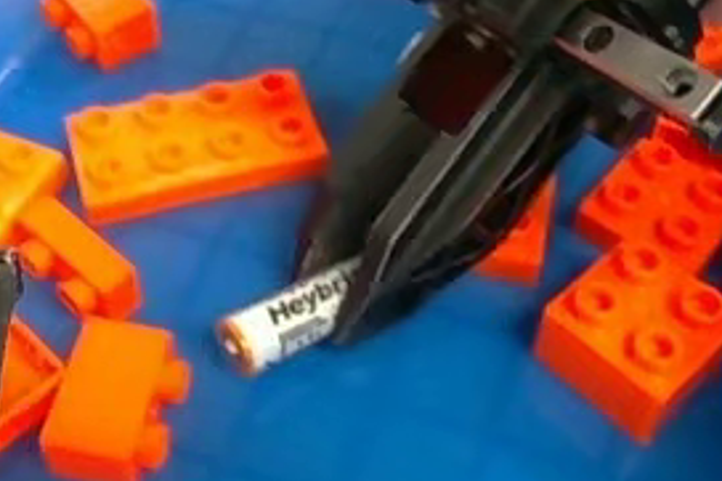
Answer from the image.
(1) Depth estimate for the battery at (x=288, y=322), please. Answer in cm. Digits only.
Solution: 22.0
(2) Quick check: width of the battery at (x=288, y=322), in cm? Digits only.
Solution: 1.4
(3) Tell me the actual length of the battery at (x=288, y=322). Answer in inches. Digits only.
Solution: 1.1
